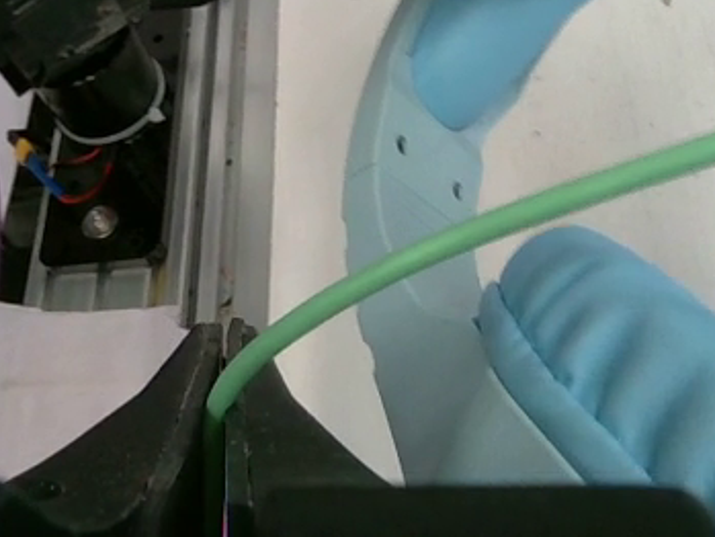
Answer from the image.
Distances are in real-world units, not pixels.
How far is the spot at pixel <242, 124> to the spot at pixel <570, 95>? The distance is about 17.6 cm.
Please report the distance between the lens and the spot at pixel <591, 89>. Around 41.6 cm.
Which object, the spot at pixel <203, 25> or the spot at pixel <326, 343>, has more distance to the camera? It would be the spot at pixel <203, 25>.
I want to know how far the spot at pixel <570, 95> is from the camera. Maybe 41.6 cm.
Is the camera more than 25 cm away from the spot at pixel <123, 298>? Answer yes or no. yes
